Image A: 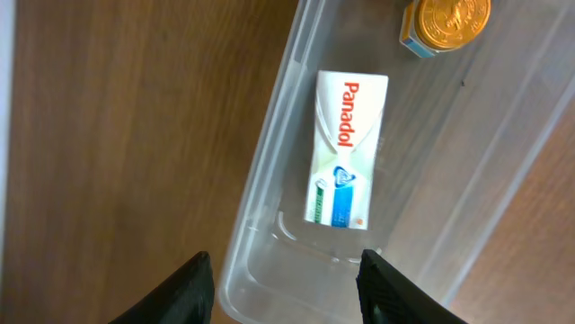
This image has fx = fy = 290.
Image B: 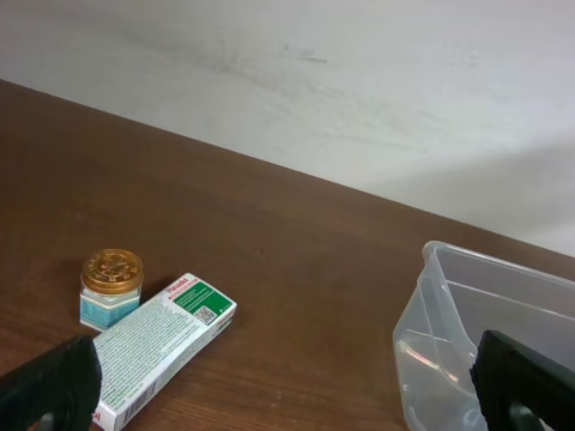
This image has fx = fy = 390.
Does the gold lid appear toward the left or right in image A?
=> right
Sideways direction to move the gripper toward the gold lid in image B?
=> left
